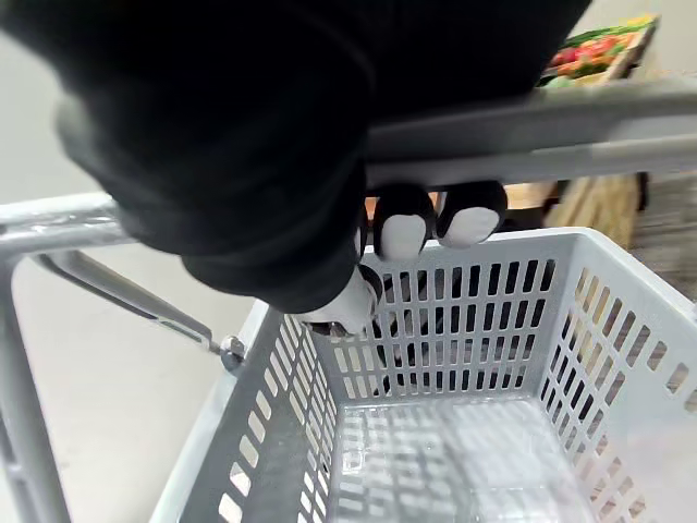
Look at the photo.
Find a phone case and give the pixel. phone case not found
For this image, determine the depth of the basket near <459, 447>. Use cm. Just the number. 34.2
